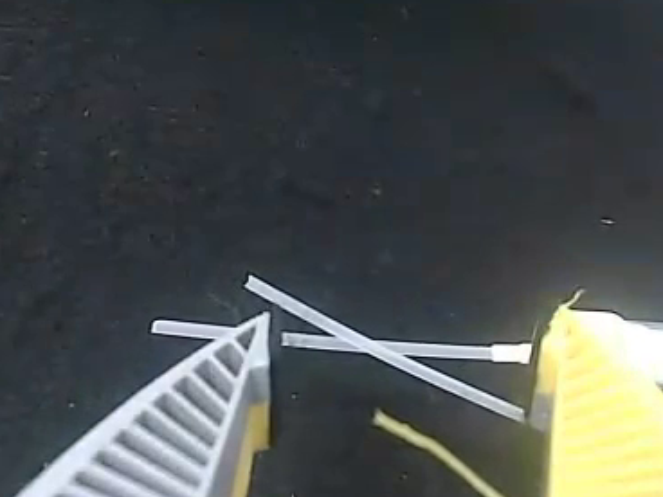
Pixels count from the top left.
- closest to cam between the spot at (406, 166) and the spot at (186, 269)?
- the spot at (186, 269)
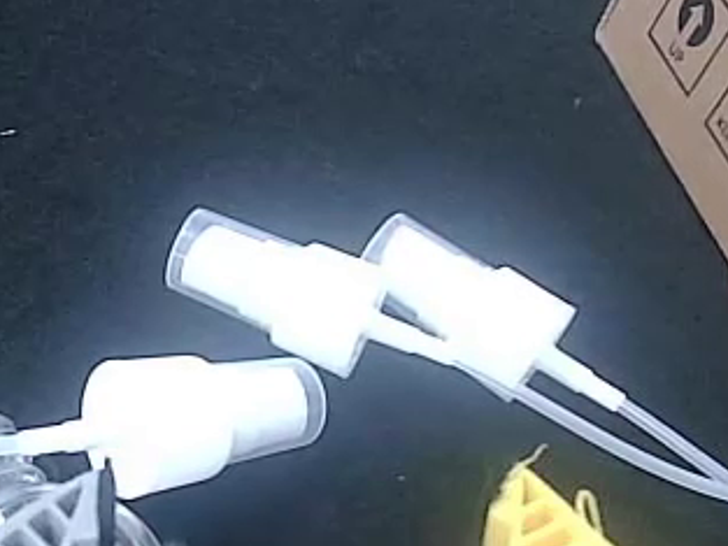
- closest to cam between the spot at (261, 87) and the spot at (266, 470)?
- the spot at (266, 470)
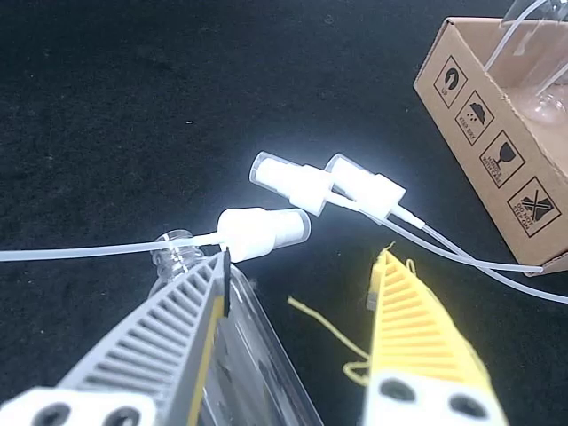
- closest to cam between the spot at (47, 99) and the spot at (167, 207)?
- the spot at (167, 207)
